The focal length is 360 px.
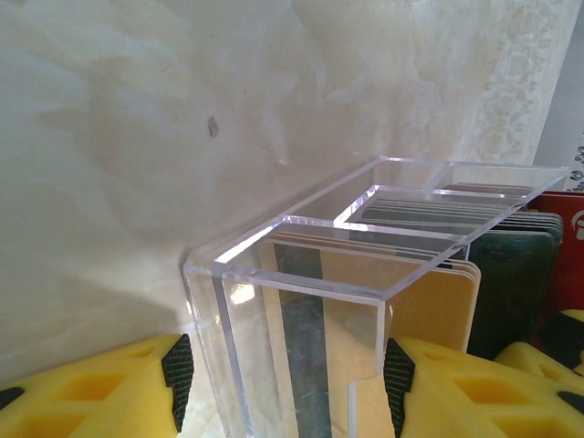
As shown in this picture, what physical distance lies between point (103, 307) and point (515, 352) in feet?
0.359

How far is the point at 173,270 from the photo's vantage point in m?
0.088

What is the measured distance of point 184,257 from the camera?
90 mm

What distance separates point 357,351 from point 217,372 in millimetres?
47

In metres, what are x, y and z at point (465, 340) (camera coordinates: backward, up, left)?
(-0.086, -0.029, -0.043)

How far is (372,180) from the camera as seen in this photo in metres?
0.135

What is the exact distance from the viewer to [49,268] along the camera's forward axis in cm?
6.7

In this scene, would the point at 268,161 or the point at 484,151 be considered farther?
the point at 484,151

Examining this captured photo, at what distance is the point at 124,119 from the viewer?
2.78 inches

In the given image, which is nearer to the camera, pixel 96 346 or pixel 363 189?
pixel 96 346

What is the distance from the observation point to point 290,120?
0.347ft

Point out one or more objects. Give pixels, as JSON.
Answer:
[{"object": "clear plastic rack", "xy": [301, 274]}]

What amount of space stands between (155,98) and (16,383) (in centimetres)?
6.0

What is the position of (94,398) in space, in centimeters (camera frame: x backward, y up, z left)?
(-7.1, -3.5, 3.8)

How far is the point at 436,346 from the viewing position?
3.22 inches

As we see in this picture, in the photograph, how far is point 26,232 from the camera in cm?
6.3

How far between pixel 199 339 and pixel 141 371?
3.2cm
